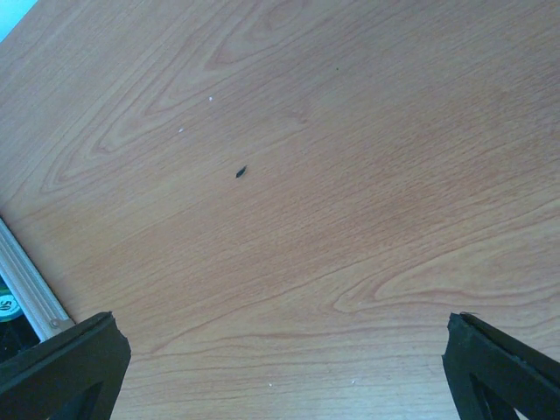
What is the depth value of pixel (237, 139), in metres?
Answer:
approximately 0.246 metres
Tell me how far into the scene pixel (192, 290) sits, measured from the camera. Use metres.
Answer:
approximately 0.263 metres
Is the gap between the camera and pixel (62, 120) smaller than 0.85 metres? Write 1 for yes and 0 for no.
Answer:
1
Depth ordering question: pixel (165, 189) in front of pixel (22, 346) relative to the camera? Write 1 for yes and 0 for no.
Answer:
1
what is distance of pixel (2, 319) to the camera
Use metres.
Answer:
approximately 0.342 metres
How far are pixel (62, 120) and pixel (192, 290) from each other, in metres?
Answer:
approximately 0.231 metres
